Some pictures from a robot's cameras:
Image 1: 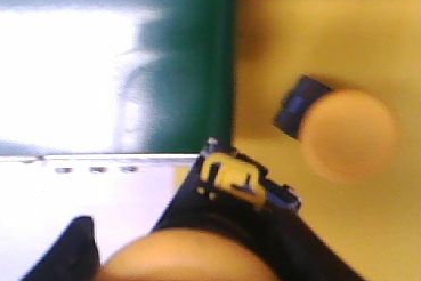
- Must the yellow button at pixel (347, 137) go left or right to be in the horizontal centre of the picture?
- left
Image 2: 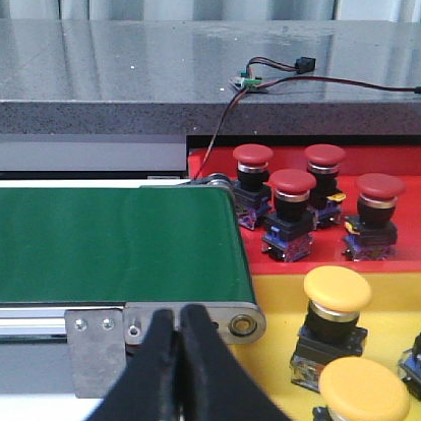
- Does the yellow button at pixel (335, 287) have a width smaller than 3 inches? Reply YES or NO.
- YES
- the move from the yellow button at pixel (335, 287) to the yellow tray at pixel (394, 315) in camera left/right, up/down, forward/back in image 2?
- right by 2.9 inches, down by 1.4 inches, forward by 3.7 inches
